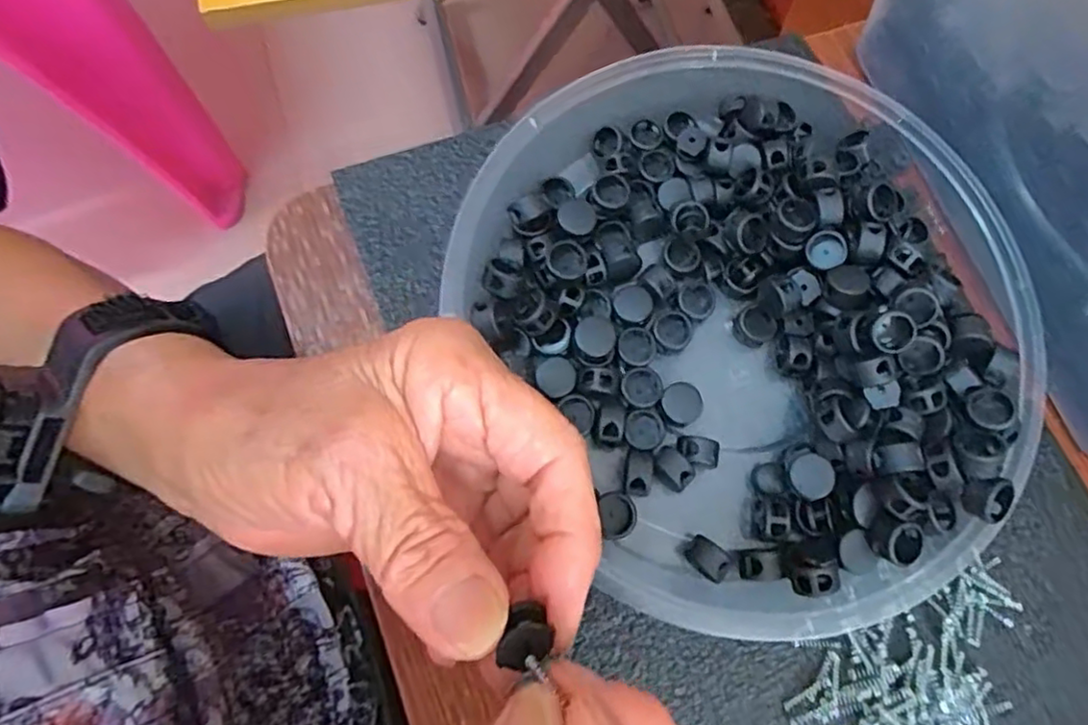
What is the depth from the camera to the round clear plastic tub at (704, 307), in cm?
26.8
